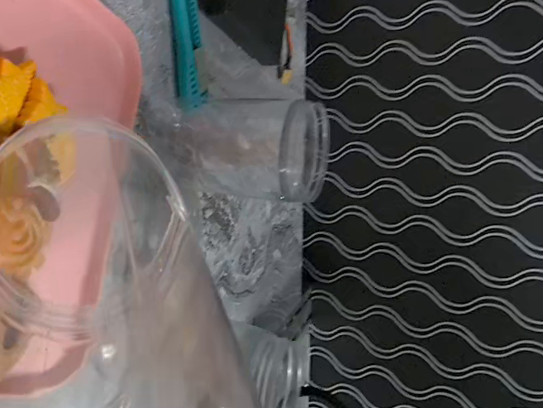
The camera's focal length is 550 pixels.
What's the z-distance of the spot at (1,94) from the camera?
242mm.
What depth would a depth sensor at the camera report for the spot at (479,271)?
807mm.
I'd like the distance from the camera to the spot at (259,295).
653mm.
